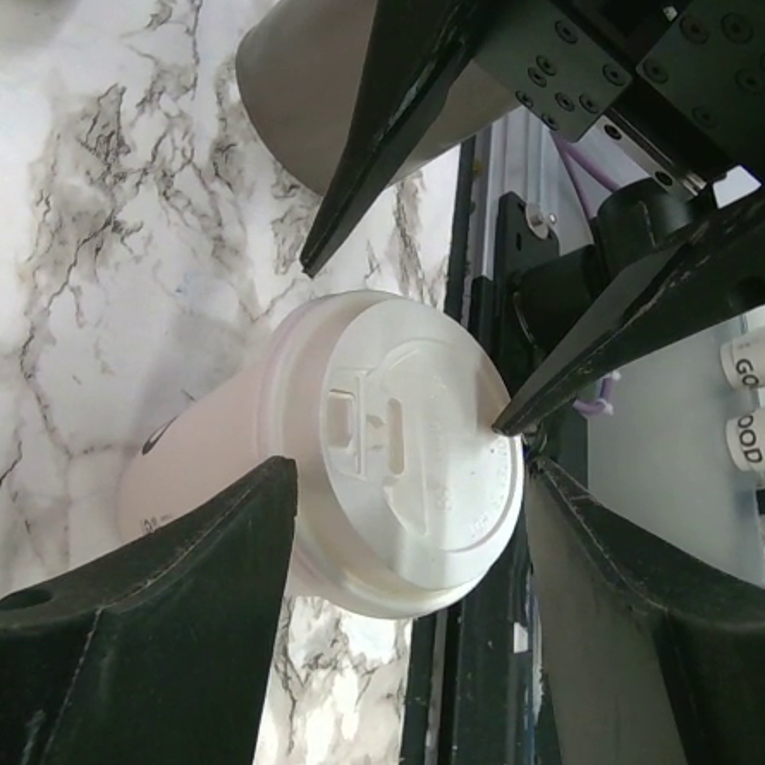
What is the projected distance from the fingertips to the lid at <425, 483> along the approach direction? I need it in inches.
Roughly 0.5 inches ahead of the tips.
